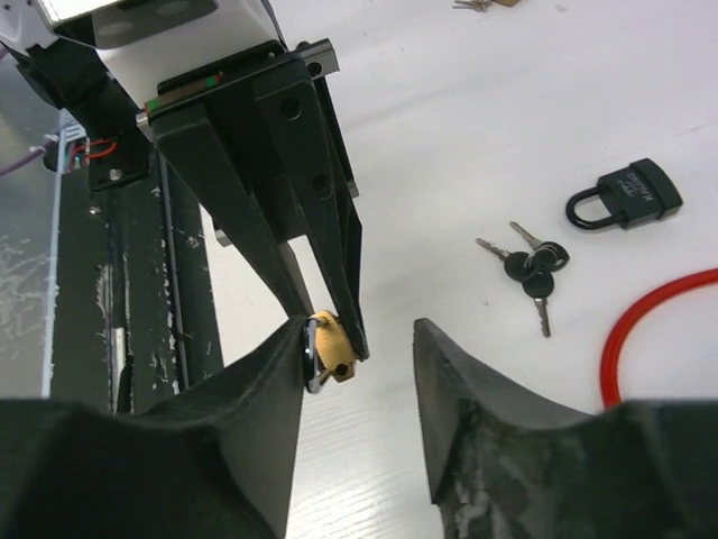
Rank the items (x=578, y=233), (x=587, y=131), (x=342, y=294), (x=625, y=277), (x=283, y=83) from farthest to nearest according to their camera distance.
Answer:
(x=587, y=131) → (x=578, y=233) → (x=625, y=277) → (x=342, y=294) → (x=283, y=83)

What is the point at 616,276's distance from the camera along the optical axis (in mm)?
375

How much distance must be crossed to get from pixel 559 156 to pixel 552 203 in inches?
2.36

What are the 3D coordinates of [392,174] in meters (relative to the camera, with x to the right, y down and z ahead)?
(0.031, -0.105, 0.462)

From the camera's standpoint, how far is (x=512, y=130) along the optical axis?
46.6cm

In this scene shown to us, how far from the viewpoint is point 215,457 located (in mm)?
62

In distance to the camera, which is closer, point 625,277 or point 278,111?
point 278,111

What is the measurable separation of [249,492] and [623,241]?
405 millimetres

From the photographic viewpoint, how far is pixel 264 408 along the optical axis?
0.090 m

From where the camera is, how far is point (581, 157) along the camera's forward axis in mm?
437

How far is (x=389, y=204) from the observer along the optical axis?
1.456 feet

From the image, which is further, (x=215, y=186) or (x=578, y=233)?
(x=578, y=233)

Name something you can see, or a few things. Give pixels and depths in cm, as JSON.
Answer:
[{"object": "black padlock", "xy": [626, 195], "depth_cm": 38.1}]

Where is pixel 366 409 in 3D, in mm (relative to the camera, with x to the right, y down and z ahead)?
(3, 109, 354)

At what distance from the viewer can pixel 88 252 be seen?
0.468 metres

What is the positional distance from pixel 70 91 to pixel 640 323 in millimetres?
599

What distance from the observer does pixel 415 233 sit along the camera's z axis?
424mm
